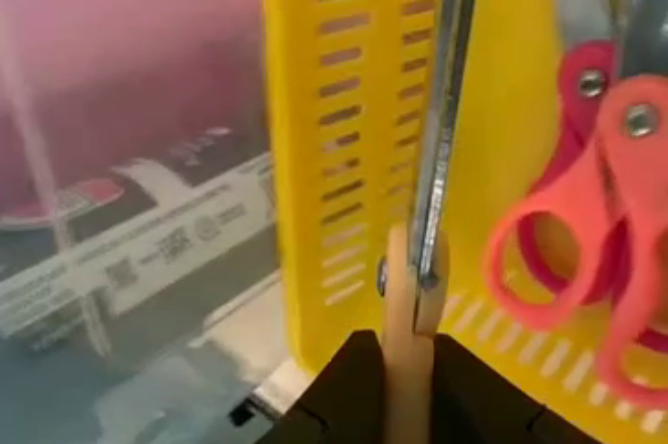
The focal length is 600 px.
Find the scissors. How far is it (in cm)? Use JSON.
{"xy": [632, 181], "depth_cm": 12.4}
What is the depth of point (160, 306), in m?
0.14
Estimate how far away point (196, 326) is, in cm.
15.0
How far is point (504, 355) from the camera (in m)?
0.17
